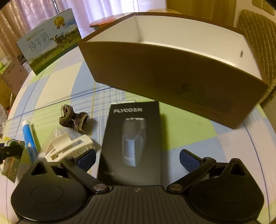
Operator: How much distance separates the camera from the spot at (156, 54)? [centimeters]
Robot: It's 16.0 cm away.
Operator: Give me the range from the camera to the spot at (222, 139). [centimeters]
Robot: Maybe 18.6 cm.
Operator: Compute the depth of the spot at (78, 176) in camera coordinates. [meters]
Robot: Roughly 0.064 m from the viewpoint.
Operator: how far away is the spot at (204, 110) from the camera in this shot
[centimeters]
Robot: Somewhere near 20.0 cm.
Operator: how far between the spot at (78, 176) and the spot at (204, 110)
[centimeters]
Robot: About 21.0 cm, straight-line.
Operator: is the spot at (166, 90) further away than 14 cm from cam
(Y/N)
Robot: Y
